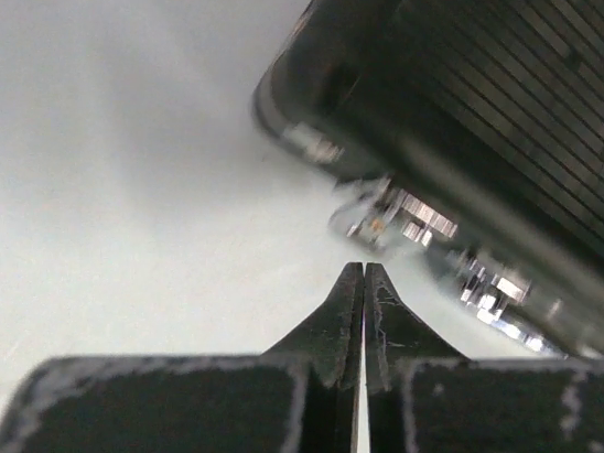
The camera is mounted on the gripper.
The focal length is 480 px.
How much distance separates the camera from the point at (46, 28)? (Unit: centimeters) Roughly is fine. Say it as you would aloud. fifteen centimetres
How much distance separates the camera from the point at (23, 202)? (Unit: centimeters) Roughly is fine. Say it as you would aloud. fifteen centimetres
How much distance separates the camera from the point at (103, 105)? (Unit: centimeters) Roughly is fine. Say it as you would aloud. sixteen centimetres
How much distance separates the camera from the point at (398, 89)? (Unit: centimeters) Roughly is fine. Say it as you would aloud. eleven centimetres
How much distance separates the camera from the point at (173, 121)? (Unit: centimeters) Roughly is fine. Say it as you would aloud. sixteen centimetres
